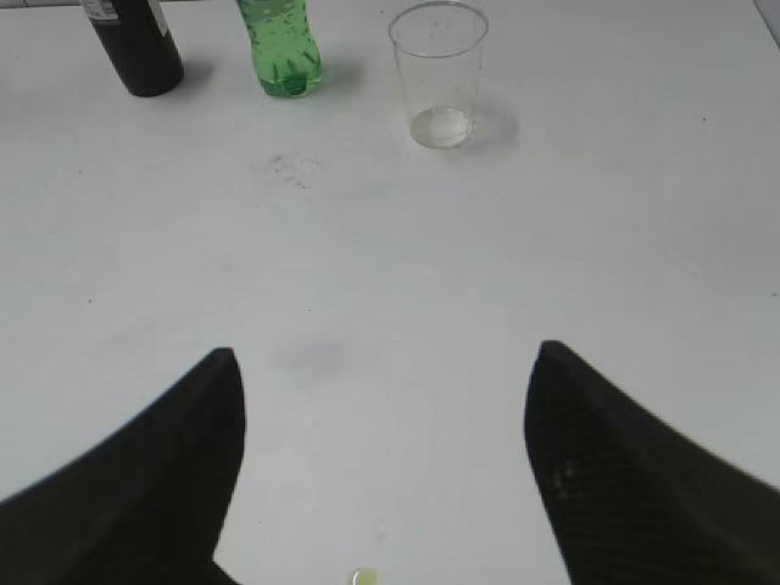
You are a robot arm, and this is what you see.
- After a 200 mm push forward along its pointing axis, is the end effector still shy of the cup? Reply YES or NO.
- YES
- Gripper-to-cup alignment offset, please. Use a full sentence.
- To face the cup head-on, the hand should translate 47 mm right and 45 mm up.
